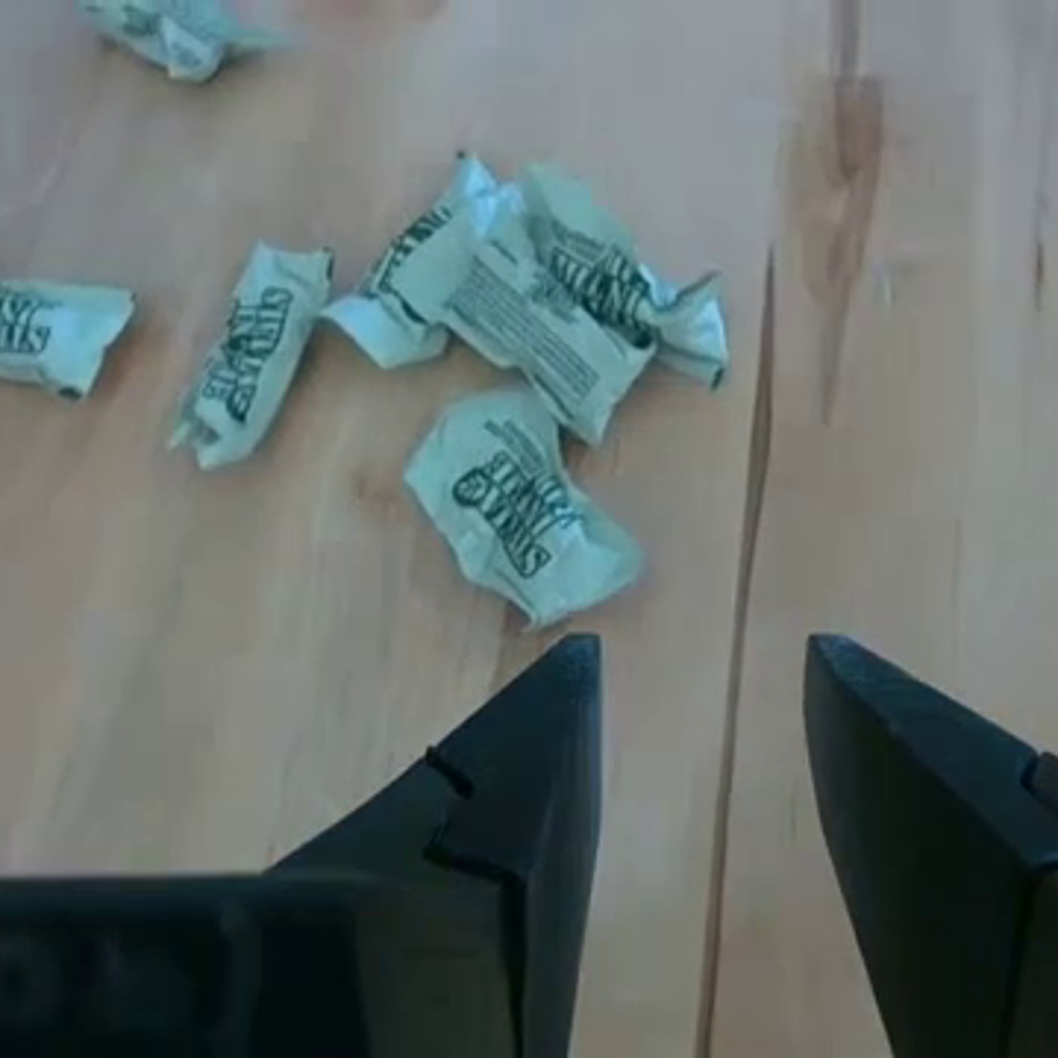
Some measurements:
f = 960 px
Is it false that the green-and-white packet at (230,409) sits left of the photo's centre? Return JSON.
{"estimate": "no"}
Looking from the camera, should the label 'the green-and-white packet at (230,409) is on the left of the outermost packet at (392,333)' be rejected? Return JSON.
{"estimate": "no"}
